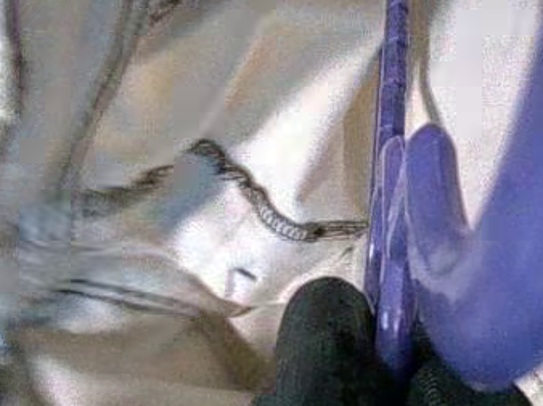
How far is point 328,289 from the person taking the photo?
84 mm

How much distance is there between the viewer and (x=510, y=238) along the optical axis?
0.07 meters

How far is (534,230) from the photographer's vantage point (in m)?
0.06

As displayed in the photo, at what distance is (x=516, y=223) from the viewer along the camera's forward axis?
66mm

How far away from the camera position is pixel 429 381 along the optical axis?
67 millimetres

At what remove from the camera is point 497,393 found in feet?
0.22
